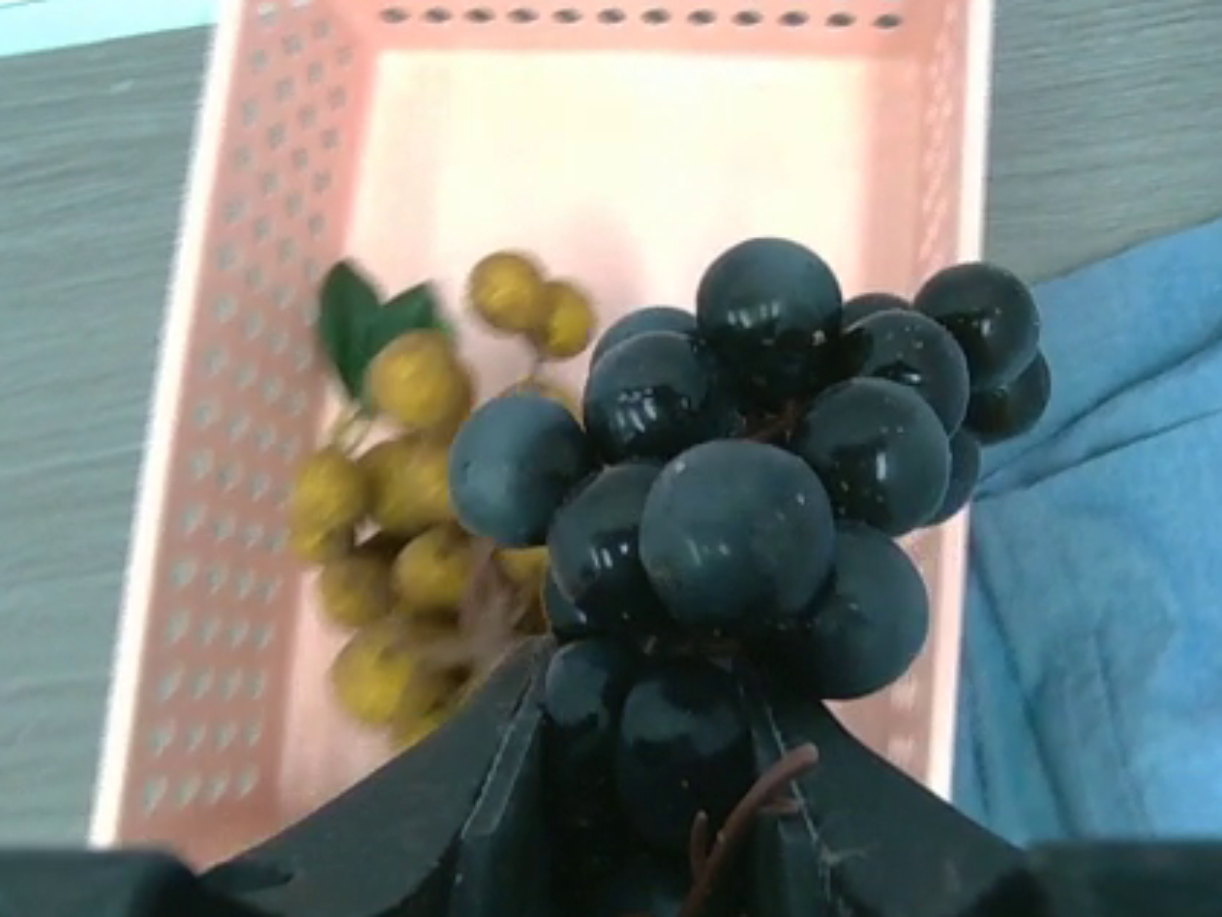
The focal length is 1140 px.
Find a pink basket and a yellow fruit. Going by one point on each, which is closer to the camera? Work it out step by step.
Pink basket: at (431, 100), depth ≈ 39.1 cm
Yellow fruit: at (419, 381), depth ≈ 26.5 cm
Comparison: 26.5 < 39.1
Closer: yellow fruit
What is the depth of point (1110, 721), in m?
0.312
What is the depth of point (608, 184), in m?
0.380
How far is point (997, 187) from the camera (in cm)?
36.7
